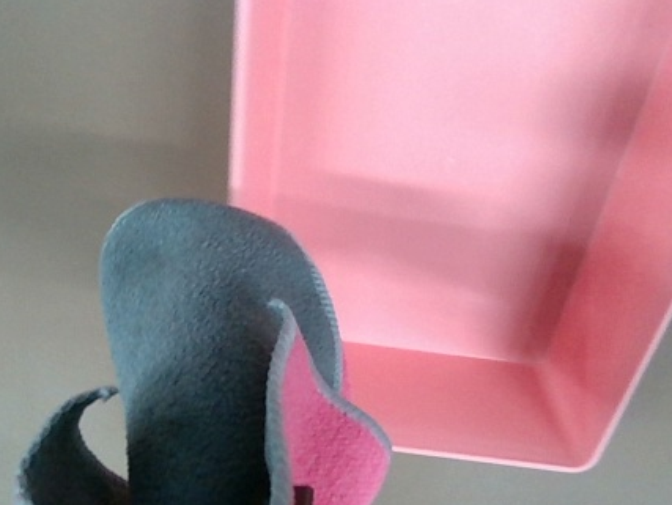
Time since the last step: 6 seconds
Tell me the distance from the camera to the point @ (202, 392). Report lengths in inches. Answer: 6.8 inches
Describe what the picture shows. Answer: A soft dark grey fabric item with a bright pink flap is in front of an empty pink plastic bin on a plain greyish surface.
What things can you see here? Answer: Pink bin, grey and pink fabric item
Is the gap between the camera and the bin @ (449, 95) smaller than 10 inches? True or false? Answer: False
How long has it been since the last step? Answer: It has been 6 seconds since the last step.
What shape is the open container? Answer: Rectangular with rounded corners
